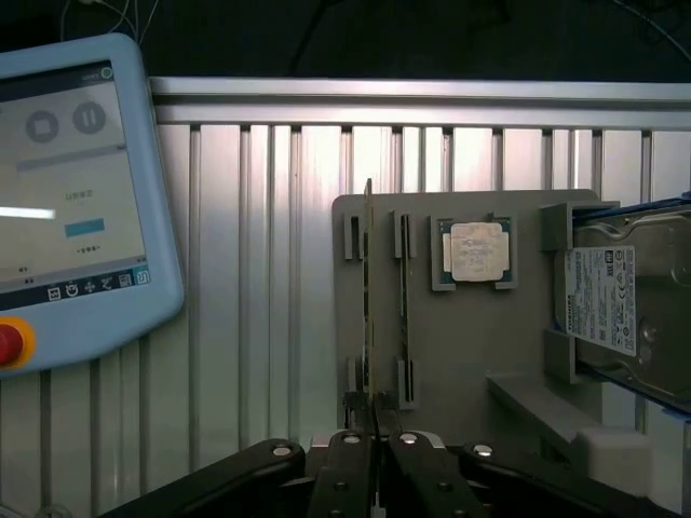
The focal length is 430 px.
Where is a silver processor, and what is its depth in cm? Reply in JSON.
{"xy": [479, 250], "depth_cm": 31.3}
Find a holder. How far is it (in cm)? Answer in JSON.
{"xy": [463, 357], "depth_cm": 32.7}
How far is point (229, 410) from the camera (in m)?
0.335
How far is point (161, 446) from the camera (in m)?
0.336
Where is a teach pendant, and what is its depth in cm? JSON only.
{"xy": [65, 204], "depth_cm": 30.4}
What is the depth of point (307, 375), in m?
0.335
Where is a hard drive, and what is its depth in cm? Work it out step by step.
Location: (625, 301)
Opposite edges: (622, 209), (622, 385)
Span in pixels = 385 - 209 = 176 px
True span ≈ 10.4 cm
Depth = focal length × true span / span in pixels = 430 × 10.4 / 176 = 25.4 cm
